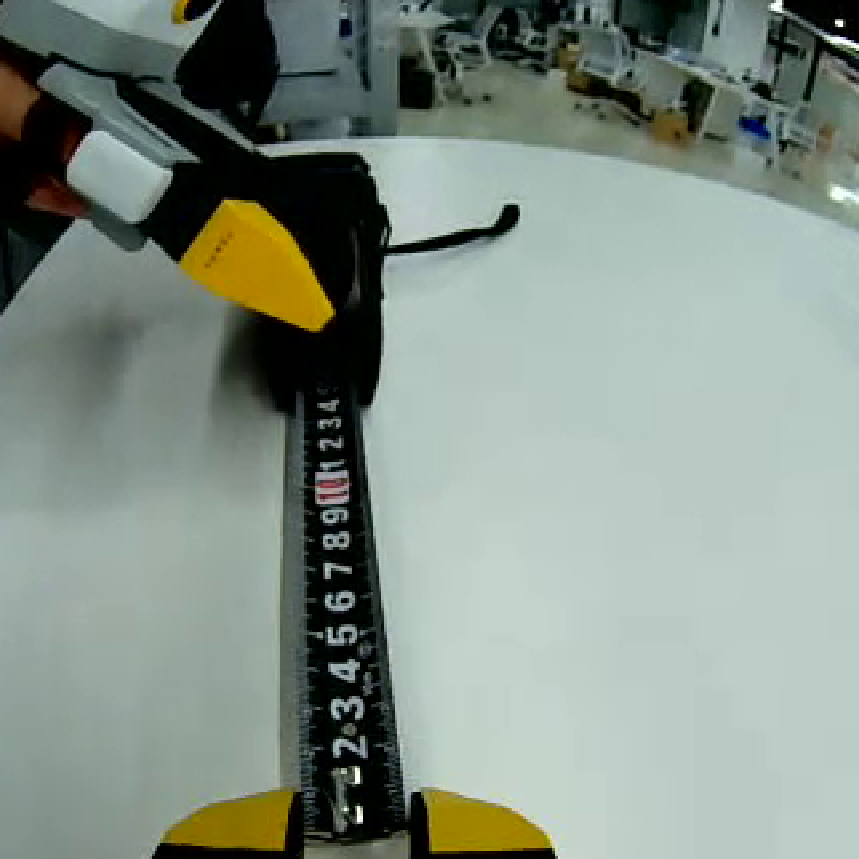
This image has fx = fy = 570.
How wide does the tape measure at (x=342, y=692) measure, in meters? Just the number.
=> 0.023
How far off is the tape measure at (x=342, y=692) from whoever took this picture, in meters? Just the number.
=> 0.123
